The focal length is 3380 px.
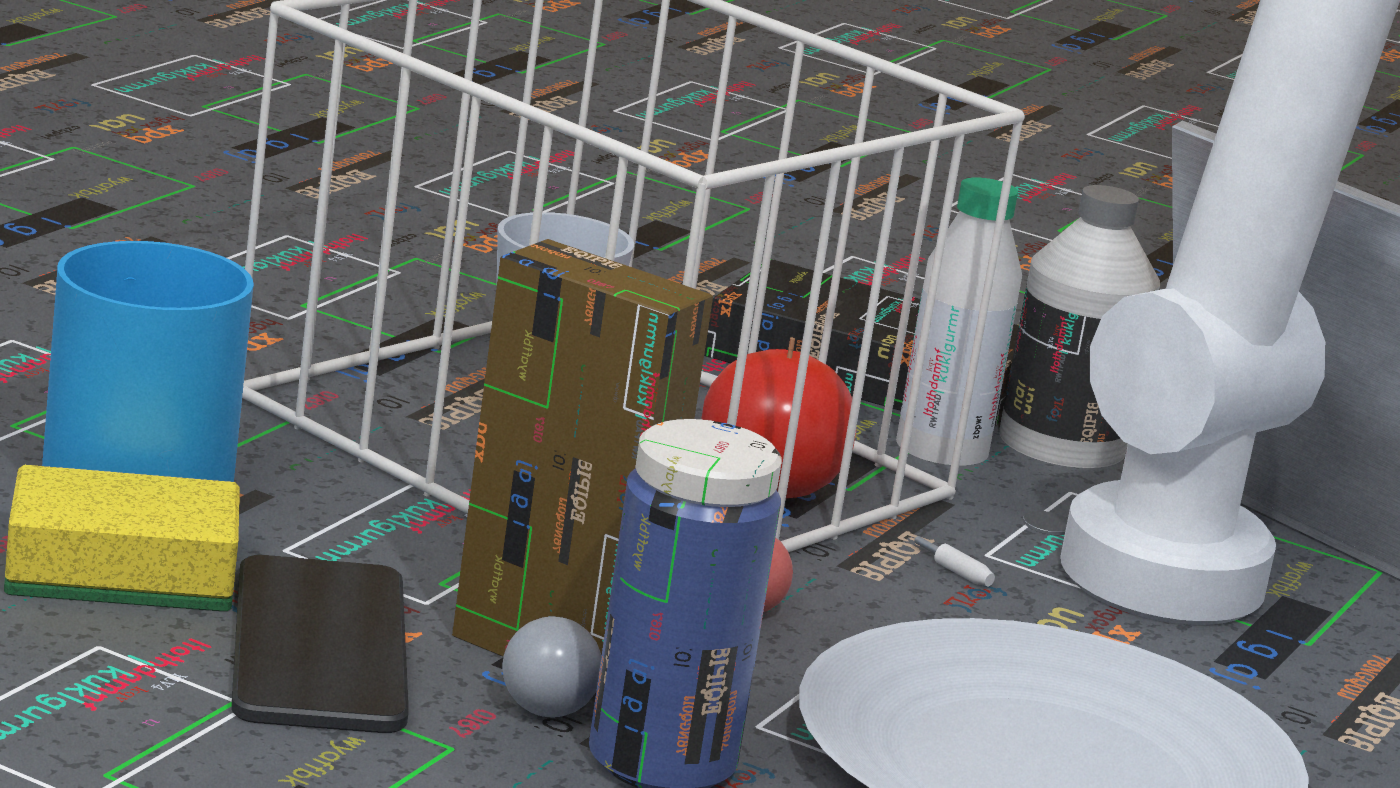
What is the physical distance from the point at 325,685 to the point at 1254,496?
57.4cm

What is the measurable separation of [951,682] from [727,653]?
0.178 meters

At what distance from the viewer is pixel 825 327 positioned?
1.773 meters

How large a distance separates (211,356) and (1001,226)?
0.405 meters

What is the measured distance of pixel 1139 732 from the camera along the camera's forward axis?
4.943 ft

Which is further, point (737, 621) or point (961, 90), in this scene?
point (961, 90)

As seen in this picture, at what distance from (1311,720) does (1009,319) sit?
1.010 feet

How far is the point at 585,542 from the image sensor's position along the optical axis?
1456 millimetres

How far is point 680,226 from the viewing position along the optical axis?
2.088 meters

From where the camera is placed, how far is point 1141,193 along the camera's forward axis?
2.294 m

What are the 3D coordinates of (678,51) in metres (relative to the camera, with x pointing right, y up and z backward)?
(-0.016, 0.249, -2.460)

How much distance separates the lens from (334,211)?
6.634 ft

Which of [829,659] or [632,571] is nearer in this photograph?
[632,571]

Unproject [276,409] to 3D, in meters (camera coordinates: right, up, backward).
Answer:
(-0.214, -0.008, -1.709)

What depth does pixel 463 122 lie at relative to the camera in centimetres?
178.8

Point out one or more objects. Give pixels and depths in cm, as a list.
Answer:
- plug (959, 562): 164.5 cm
- sponge (122, 538): 147.8 cm

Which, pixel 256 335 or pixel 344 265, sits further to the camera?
pixel 344 265

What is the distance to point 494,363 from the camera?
57.39 inches
